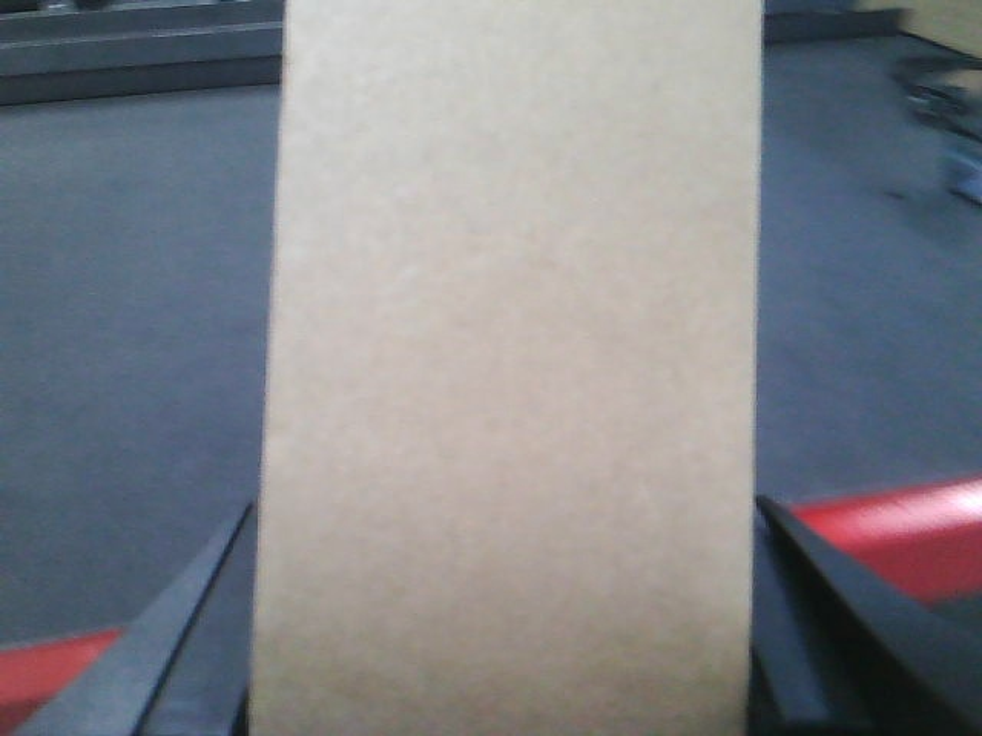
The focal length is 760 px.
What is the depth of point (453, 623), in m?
0.080
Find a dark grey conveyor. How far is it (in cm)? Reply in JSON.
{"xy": [140, 307], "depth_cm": 68.9}
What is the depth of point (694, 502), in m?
0.082
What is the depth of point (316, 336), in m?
0.083
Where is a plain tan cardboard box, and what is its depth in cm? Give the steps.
Position in the image: (507, 353)
Endpoints: (269, 363), (756, 372)
Size in pixels = √((756 − 269)² + (372 − 363)²) = 487 px
True size ≈ 5.3 cm
Distance = focal length × true size ÷ size in pixels = 760 × 5.3 ÷ 487 = 8.3 cm
